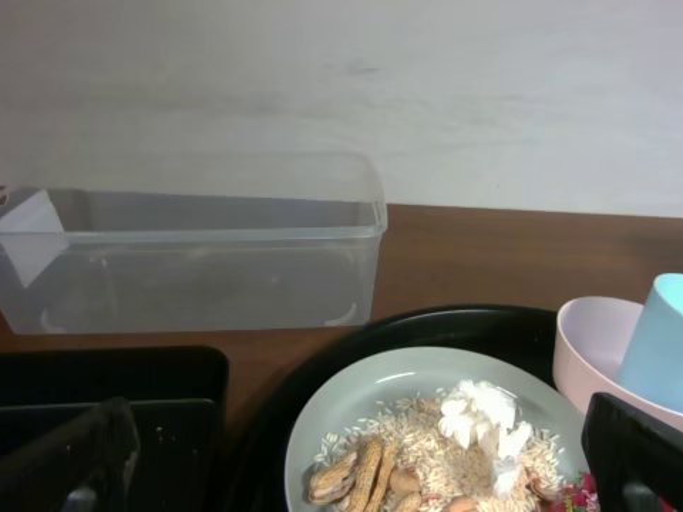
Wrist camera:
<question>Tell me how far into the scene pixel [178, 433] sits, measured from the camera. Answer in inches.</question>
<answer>11.7 in.</answer>
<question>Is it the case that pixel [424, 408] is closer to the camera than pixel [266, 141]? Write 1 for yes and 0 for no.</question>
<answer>1</answer>
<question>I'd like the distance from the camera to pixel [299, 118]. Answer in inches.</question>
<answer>23.1 in.</answer>
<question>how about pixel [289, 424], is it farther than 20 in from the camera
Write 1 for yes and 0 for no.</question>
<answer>0</answer>
